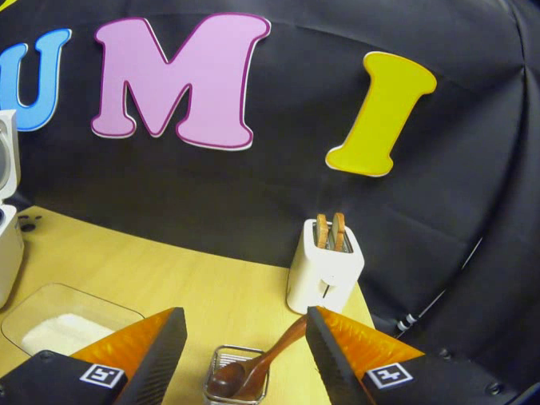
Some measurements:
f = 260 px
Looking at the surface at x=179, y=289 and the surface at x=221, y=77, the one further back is the surface at x=179, y=289.
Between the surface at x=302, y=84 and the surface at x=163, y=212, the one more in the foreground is the surface at x=302, y=84.
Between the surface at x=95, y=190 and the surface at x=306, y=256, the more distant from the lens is the surface at x=95, y=190.
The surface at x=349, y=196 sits 22.3in from the camera.
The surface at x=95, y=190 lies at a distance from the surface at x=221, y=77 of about 17.4in.
